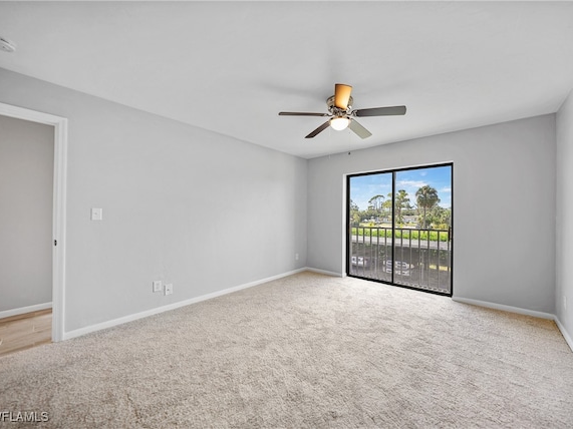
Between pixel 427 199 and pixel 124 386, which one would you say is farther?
pixel 427 199

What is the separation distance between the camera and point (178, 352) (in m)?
2.26

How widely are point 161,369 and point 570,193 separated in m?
4.03

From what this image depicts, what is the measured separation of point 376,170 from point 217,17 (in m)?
3.46

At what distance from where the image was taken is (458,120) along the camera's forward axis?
3.02m

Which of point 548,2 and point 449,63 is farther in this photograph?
point 449,63

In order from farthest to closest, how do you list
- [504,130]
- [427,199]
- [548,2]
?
[427,199]
[504,130]
[548,2]

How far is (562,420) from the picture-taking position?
4.61ft

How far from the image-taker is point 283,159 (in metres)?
4.81

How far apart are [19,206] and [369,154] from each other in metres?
4.99

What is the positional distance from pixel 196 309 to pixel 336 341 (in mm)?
1867

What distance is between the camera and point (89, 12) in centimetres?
157

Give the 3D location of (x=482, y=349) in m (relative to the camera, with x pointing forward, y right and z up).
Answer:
(2.17, 1.81, -1.25)

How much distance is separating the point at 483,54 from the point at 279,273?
13.5ft

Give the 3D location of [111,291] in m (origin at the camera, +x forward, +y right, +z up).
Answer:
(2.80, -1.89, -0.84)

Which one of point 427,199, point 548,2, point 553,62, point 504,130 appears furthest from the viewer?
point 427,199

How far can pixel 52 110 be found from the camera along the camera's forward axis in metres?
2.45

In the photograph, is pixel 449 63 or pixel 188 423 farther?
pixel 449 63

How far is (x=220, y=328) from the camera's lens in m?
2.71

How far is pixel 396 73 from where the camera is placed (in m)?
2.05

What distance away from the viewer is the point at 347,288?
4055 mm

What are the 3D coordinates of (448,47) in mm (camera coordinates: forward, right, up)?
(1699, 1162, 1196)

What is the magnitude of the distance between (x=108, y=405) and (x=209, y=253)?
2.12 m
